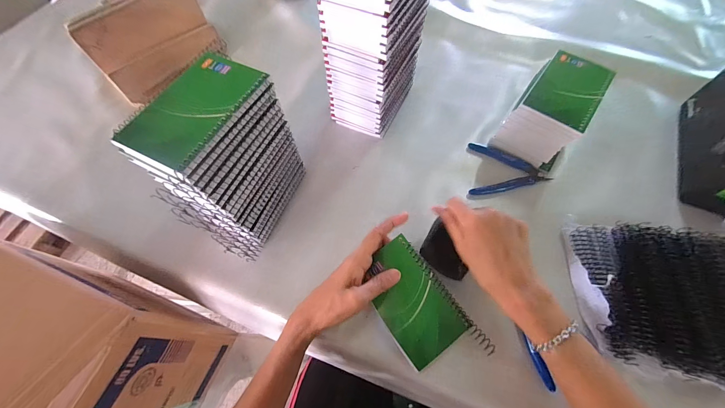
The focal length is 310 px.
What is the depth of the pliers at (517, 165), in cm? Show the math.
Edge pixels: (467, 144), (552, 179)
Actual span across the line of sight ≈ 13.7 cm
Span in the image = sqrt((552 - 467)^2 + (179 - 144)^2) = 92 px
Distance from the camera = focal length * actual span / span in the image = 310 * 13.7 / 92 = 46.2 cm
